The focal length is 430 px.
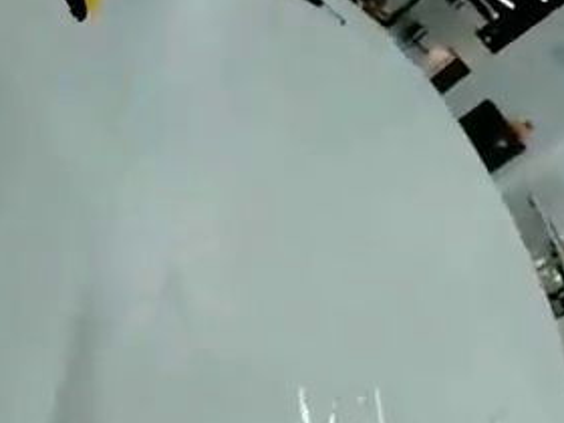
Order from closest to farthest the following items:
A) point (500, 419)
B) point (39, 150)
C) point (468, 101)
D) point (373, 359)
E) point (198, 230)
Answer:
1. point (39, 150)
2. point (198, 230)
3. point (373, 359)
4. point (500, 419)
5. point (468, 101)

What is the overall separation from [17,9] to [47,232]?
0.225 metres

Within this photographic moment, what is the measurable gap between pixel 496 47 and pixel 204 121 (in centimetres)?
356.1

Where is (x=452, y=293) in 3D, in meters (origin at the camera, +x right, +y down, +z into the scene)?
(0.200, 0.087, 0.463)

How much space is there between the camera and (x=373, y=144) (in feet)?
1.834

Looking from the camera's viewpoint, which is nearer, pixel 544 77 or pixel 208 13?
pixel 208 13

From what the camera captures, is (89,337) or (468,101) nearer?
(89,337)

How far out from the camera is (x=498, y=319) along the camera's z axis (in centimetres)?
54.5

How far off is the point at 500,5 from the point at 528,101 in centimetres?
312.5

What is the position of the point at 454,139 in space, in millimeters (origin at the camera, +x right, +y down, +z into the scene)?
(470, -217, 1103)

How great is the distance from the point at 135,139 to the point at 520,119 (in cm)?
304.1

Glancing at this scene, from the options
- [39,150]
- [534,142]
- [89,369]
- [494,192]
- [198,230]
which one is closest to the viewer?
[89,369]

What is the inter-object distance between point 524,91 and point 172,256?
320.5cm

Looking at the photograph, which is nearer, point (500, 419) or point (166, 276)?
point (166, 276)

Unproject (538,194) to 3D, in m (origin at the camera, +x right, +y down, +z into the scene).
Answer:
(1.807, -0.225, 2.638)

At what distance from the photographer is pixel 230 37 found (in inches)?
18.70

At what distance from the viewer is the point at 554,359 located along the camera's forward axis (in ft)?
2.383

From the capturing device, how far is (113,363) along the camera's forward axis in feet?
0.537

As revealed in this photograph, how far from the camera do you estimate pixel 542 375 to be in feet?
1.957

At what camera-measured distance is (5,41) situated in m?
0.239

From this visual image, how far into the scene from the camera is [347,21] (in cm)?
111.0

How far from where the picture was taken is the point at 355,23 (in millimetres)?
1197

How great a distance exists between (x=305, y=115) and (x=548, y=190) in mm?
2844
